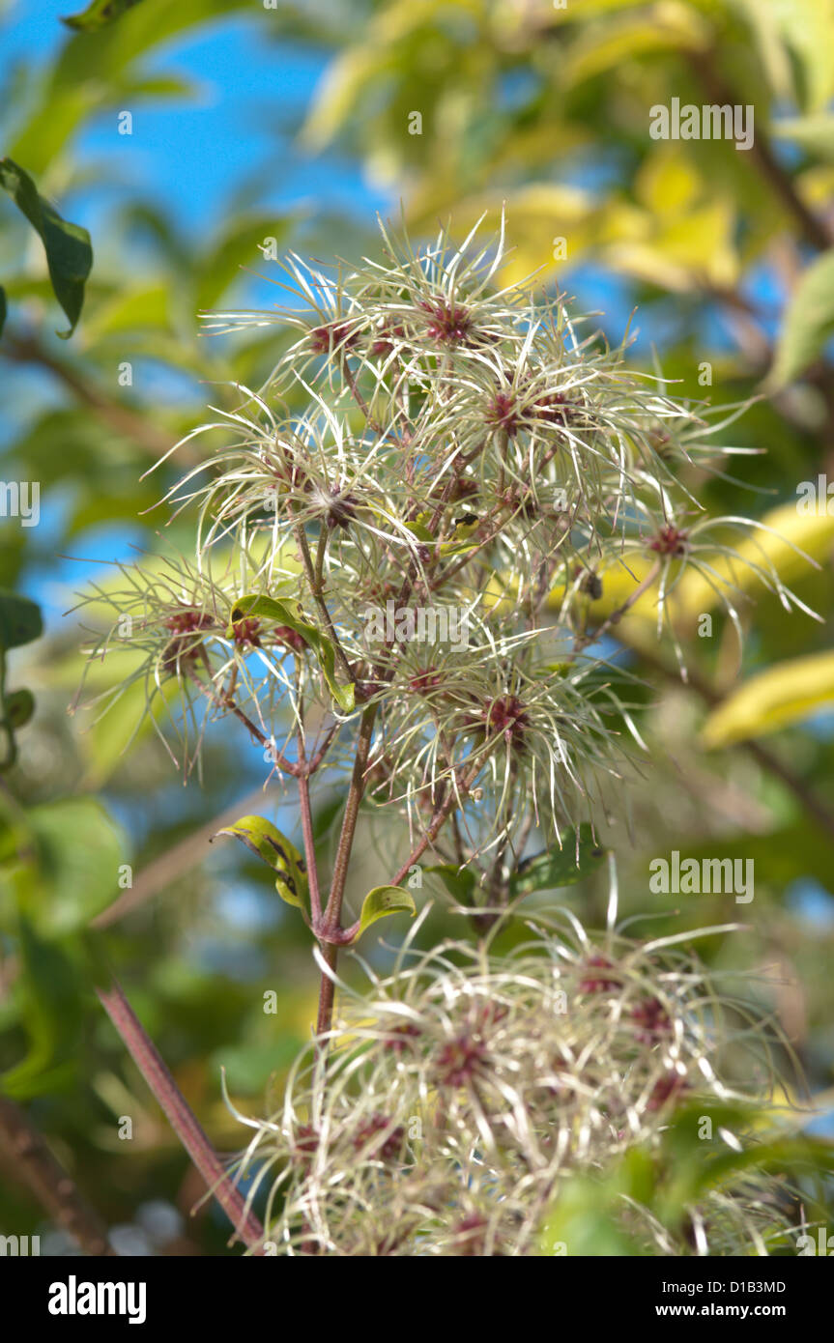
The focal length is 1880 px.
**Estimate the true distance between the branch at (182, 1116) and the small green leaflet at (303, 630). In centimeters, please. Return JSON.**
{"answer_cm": 10.6}

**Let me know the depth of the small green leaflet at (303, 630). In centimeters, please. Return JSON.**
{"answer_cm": 38.1}

